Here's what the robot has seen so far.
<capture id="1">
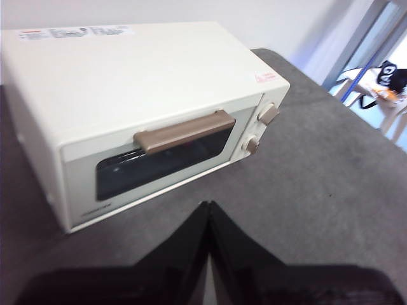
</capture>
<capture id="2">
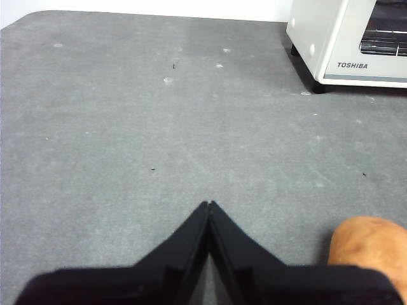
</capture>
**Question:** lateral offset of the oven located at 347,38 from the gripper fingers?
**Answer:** 17.2 cm to the right

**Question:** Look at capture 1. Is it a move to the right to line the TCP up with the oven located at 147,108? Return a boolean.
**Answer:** False

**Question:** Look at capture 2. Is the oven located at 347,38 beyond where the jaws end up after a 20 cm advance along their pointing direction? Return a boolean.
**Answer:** True

